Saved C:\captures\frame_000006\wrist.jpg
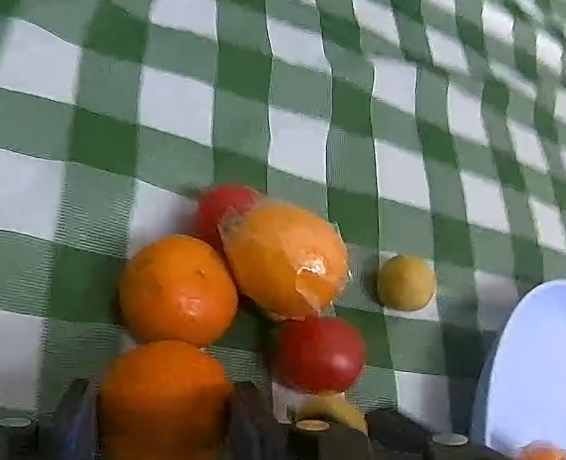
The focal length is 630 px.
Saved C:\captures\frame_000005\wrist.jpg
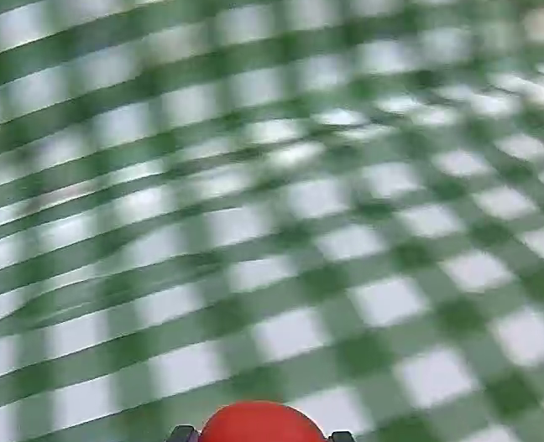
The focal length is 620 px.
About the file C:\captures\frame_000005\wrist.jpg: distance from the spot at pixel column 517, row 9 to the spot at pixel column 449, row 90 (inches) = 4.8
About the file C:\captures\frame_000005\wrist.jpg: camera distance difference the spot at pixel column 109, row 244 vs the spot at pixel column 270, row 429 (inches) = 12.6
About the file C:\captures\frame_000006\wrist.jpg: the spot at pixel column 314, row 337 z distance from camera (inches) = 9.1
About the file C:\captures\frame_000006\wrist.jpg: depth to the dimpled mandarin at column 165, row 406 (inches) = 5.3
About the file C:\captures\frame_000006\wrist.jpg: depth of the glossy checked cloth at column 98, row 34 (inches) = 10.1
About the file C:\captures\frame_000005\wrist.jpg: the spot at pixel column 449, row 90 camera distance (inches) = 22.9
